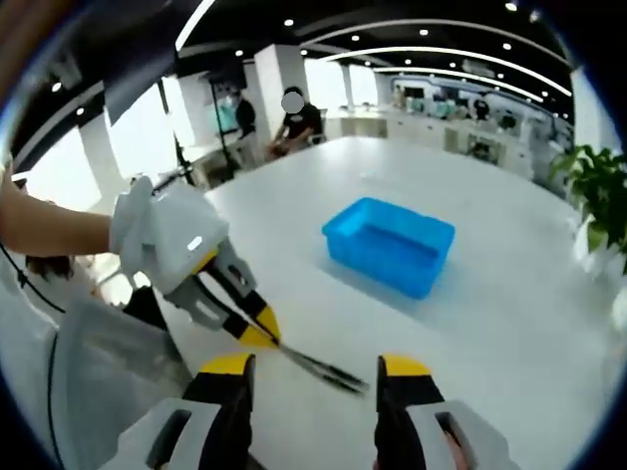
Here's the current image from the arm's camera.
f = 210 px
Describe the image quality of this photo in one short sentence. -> The view is a wide fisheye with dark corners, bright windows and a slightly soft, blurry look.
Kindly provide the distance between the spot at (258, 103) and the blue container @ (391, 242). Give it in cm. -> Roughly 373 centimeters
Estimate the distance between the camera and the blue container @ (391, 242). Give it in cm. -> Roughly 33 centimeters
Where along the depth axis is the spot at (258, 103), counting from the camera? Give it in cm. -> Roughly 305 centimeters
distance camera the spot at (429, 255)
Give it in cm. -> Roughly 30 centimeters
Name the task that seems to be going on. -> handling a thin metallic tool with grippers
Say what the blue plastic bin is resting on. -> a white table
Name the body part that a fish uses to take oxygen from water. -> gills
